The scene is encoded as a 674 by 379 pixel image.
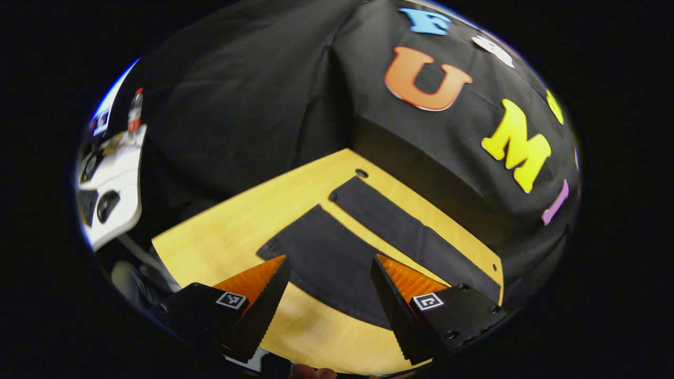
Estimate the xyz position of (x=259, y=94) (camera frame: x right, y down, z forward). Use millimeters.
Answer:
(-319, -472, 540)

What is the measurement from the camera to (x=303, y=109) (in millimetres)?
698

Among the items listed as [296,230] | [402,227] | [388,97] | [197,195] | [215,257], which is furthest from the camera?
[197,195]

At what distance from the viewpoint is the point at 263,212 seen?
308 mm

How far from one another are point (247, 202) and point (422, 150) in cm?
58.8

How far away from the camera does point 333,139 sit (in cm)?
77.3

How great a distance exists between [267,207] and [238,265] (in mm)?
152

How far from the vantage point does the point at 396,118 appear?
536mm

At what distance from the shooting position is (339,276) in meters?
0.253

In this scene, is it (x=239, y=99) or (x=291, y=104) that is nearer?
(x=239, y=99)

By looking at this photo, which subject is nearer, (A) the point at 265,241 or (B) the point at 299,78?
(A) the point at 265,241

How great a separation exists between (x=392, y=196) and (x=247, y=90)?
29.21 inches

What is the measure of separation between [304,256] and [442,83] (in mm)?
708

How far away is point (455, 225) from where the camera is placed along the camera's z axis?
56.7 centimetres

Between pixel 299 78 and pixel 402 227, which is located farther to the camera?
pixel 299 78

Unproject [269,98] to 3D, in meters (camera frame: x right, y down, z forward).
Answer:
(-0.285, -0.466, 0.578)

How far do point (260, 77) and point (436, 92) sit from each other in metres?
0.677

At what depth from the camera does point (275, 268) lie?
0.371 feet

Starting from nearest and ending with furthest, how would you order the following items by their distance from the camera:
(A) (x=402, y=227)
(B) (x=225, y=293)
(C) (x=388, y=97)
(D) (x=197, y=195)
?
(B) (x=225, y=293) → (A) (x=402, y=227) → (C) (x=388, y=97) → (D) (x=197, y=195)

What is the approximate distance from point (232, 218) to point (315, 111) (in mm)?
664

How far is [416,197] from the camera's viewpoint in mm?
624

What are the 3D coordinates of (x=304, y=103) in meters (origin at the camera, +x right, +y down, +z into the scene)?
(-0.147, -0.477, 0.680)

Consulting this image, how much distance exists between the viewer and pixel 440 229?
1.630ft
